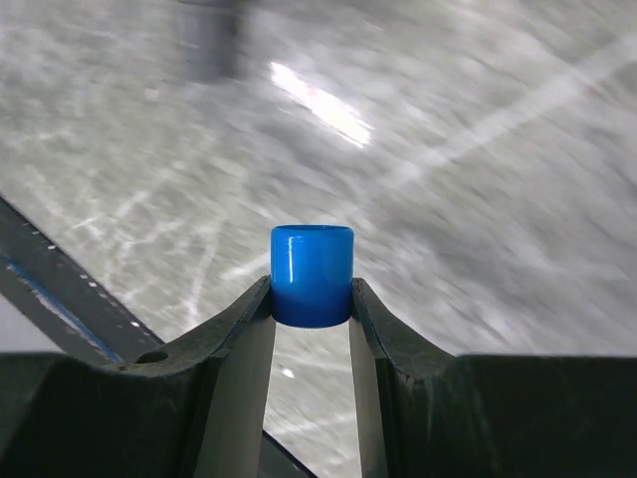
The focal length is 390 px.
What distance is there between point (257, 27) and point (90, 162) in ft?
0.564

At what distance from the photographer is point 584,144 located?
0.522 ft

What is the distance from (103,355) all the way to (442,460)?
0.410 meters

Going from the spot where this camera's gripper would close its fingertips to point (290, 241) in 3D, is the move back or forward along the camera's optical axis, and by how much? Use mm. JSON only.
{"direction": "back", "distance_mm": 28}

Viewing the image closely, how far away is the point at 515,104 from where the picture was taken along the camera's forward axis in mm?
164

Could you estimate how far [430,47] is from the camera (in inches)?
6.64

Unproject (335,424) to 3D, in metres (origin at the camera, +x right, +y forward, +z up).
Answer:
(0.007, 0.281, -0.135)

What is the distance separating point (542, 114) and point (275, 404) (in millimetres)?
262

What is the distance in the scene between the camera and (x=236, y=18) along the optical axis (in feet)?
0.654

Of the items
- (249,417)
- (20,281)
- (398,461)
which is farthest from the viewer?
(20,281)

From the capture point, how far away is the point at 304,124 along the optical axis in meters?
0.206

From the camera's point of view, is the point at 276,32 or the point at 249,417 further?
the point at 276,32

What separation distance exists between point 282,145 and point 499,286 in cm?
13.5

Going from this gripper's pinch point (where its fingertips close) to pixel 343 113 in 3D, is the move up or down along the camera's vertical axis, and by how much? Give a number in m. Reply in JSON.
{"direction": "up", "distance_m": 0.080}

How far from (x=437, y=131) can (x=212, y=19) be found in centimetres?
13.2

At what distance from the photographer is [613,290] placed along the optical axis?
6.87 inches

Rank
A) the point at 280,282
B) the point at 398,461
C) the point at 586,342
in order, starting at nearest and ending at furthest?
the point at 398,461
the point at 280,282
the point at 586,342

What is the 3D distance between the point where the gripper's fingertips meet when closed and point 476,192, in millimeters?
92

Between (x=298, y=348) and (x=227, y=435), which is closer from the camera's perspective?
(x=227, y=435)

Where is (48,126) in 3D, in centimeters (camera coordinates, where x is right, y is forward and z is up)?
(-20.8, 28.9, 8.2)

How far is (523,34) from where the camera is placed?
0.154 meters

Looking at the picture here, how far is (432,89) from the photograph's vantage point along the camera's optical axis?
175 millimetres

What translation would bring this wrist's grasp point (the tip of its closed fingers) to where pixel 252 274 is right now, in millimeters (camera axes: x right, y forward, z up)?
(-43, 110, -6)

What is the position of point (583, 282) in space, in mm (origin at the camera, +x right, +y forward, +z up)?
(119, 178, -21)

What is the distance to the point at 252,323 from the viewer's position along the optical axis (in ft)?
0.340

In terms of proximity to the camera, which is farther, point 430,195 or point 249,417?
point 430,195

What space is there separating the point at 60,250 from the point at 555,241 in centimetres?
37.8
